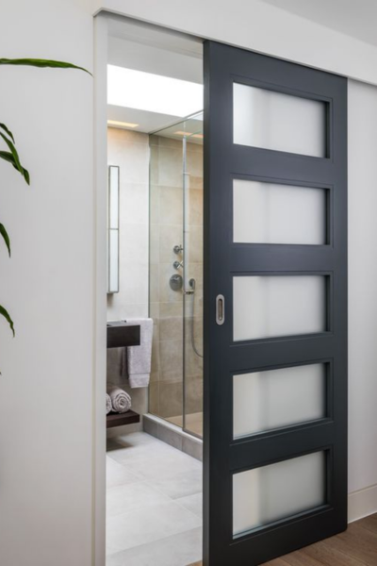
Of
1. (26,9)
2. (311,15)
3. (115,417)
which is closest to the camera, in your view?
(26,9)

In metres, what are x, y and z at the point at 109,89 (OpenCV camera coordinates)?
(-0.52, -1.27, 3.50)

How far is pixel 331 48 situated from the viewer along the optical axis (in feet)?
8.73

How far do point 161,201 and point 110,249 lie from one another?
1.82ft

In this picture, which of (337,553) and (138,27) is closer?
(138,27)

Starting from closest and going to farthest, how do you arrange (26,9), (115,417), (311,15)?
(26,9) → (311,15) → (115,417)

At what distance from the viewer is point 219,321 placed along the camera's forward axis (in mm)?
2291

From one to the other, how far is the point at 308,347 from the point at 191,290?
1525mm

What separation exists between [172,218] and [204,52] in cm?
194

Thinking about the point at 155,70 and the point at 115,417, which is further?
the point at 115,417

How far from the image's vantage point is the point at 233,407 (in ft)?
7.77

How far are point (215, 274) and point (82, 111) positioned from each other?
0.84 m

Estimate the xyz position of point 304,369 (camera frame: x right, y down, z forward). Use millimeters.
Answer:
(581, 430, 2656)

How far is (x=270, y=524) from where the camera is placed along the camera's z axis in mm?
2496

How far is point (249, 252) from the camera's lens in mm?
2389

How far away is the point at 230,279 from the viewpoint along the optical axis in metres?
2.33

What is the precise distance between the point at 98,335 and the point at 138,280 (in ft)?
7.56

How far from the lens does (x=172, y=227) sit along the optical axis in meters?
4.14

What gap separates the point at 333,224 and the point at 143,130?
6.81ft

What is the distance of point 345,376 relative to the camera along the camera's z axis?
278 centimetres

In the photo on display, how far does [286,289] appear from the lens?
8.47 feet

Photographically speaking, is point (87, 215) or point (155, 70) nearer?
point (87, 215)

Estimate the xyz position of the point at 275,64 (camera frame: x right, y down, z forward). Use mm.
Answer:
(405, -1013, 2473)
